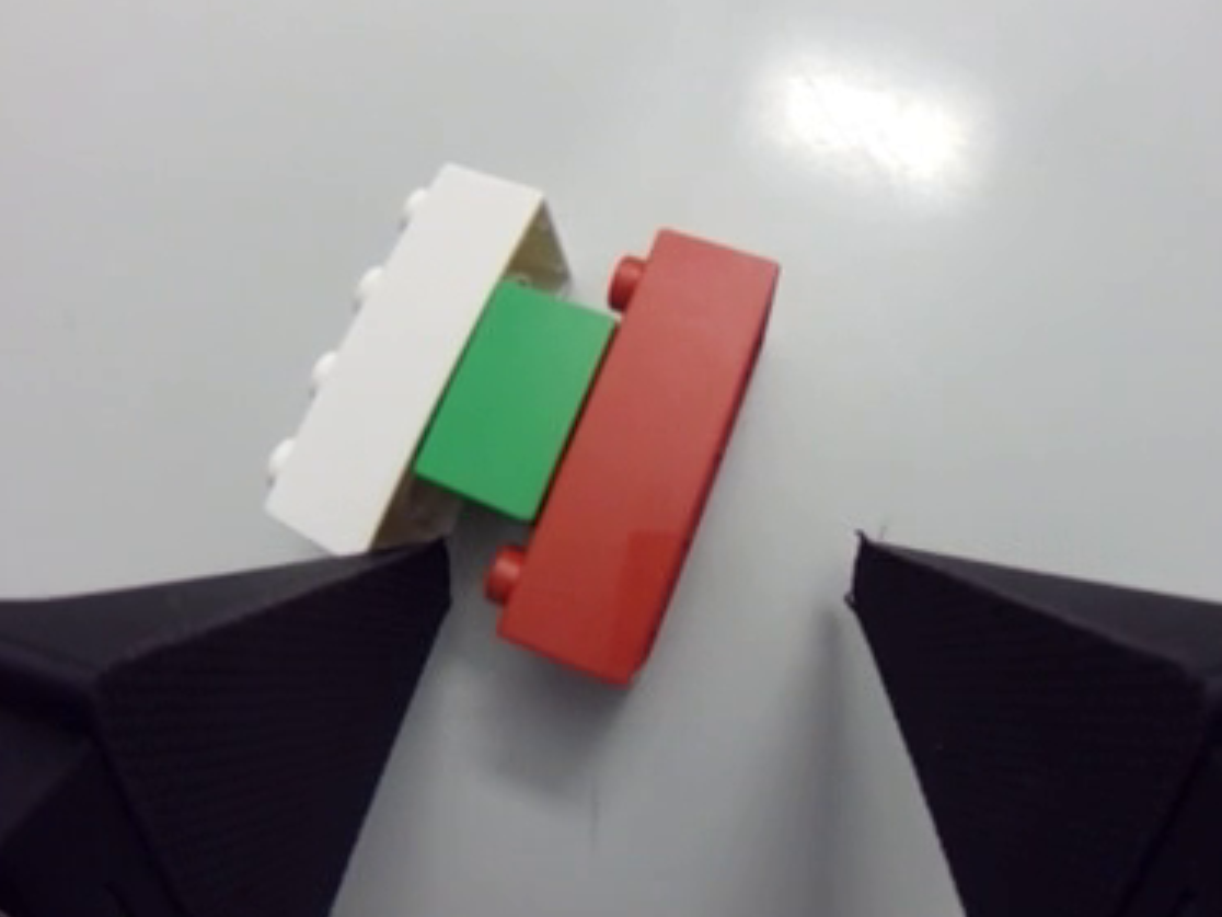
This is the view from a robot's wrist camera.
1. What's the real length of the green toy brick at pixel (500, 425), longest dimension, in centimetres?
3.0 cm
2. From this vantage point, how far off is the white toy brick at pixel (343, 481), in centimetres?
10.2 cm
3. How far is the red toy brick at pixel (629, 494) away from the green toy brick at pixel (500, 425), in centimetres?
2.0 cm
